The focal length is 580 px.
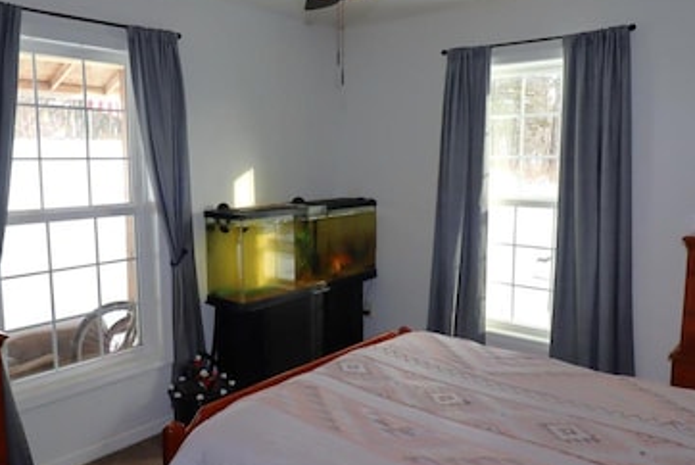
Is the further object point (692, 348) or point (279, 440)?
point (692, 348)

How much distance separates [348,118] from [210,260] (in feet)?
4.94

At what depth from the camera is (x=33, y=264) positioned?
2793mm

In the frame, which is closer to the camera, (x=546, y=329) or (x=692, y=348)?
(x=692, y=348)

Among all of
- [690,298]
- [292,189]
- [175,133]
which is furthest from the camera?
[292,189]

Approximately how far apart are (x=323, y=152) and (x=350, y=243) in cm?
71

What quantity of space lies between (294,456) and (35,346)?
1918 mm

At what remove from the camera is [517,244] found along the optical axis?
3616 millimetres

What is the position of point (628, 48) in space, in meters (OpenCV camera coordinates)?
(1.46, -0.95, 2.97)

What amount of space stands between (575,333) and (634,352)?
31 cm

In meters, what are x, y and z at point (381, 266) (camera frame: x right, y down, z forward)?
(0.24, 0.24, 4.09)

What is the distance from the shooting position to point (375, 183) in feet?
13.3

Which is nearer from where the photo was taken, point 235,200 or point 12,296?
point 12,296

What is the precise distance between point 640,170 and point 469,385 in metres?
1.70

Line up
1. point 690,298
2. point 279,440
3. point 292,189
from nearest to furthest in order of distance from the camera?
point 279,440
point 690,298
point 292,189

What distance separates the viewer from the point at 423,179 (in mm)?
3829

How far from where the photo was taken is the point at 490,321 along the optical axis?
12.2 feet

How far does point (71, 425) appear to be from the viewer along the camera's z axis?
2882mm

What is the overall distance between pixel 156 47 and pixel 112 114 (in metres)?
0.42

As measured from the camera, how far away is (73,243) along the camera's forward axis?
293 cm

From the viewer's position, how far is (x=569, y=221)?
10.4 feet

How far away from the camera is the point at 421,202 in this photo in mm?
3858

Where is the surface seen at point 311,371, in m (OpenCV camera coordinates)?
(-0.13, 0.53, 2.19)
